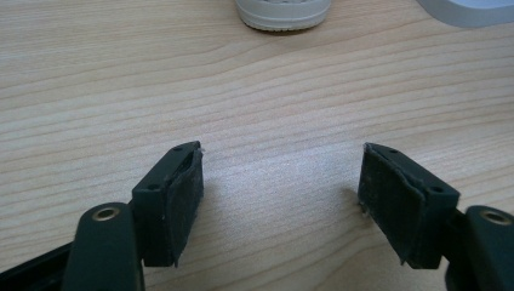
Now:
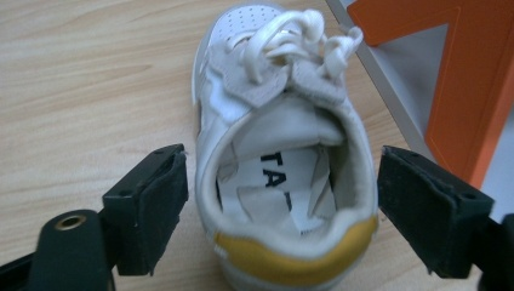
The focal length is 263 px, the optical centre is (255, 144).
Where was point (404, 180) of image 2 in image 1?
on the gripper
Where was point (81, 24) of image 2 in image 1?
out of view
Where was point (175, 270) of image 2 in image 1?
[198, 22]
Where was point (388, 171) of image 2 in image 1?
on the gripper
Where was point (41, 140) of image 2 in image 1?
out of view
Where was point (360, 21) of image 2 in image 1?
out of view
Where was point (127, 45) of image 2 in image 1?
out of view
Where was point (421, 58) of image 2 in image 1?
out of view
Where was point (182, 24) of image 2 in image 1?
out of view
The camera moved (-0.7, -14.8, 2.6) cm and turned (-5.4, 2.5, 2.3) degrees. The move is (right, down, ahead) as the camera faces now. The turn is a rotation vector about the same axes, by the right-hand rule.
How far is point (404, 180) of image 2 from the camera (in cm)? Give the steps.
Match in image 1: it moves with the camera, so can't triangulate
Depth by eye ≈ 8.0 cm
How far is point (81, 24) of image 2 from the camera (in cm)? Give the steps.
Match in image 1: out of view, so can't triangulate
Depth by eye ≈ 19.0 cm
